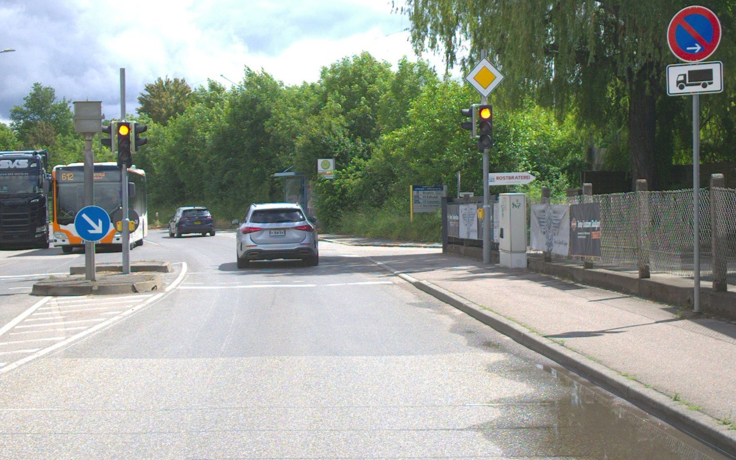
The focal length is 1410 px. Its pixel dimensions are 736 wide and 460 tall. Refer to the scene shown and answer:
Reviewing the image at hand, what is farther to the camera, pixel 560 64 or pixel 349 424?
pixel 560 64

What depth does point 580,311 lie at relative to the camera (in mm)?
16823

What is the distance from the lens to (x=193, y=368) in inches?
499

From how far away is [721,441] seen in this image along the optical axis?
8540 mm

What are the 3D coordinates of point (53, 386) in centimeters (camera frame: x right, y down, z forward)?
(-255, 126, 1143)

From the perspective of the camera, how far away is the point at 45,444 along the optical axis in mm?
8627

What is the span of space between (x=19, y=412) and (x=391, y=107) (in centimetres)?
5711

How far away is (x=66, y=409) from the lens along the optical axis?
33.9 ft

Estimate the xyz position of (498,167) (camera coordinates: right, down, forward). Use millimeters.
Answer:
(5108, -2417, 55041)

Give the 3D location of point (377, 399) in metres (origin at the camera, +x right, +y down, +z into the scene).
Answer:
(0.07, 1.29, 10.83)

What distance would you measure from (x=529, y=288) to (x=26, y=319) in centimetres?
742

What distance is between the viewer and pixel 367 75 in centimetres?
6869

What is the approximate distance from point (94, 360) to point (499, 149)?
141 feet

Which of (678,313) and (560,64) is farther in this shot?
(560,64)

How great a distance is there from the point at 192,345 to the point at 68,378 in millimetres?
3079

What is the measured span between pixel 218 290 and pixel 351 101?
4464 centimetres

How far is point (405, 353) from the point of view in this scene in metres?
14.1

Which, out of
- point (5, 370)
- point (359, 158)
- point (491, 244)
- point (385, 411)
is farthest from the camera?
point (359, 158)

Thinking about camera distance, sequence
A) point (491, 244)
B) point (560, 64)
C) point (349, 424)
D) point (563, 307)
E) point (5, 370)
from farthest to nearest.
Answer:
point (560, 64), point (491, 244), point (563, 307), point (5, 370), point (349, 424)

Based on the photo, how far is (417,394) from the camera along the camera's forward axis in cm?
1093

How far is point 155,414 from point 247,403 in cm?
81

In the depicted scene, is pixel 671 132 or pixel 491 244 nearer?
pixel 491 244

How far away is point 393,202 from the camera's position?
6217cm
